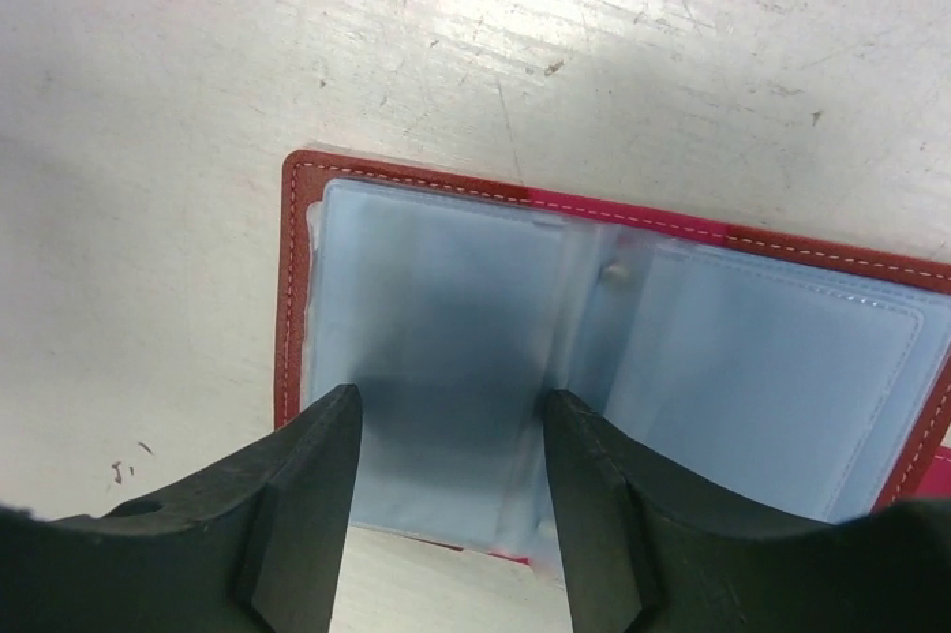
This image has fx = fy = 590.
For alignment with the card holder at pixel (x=774, y=364), would you move the gripper left or right?
right
Along the viewing direction, how far away is the card holder at pixel (x=774, y=364) in millimeters? Number only.
135
